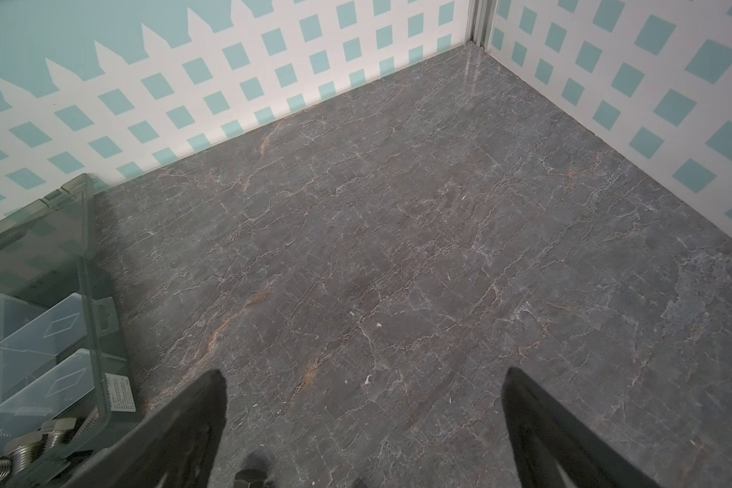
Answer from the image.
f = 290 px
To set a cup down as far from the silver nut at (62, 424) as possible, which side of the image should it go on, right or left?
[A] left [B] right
[B]
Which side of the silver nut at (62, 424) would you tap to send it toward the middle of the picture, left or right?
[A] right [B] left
[B]
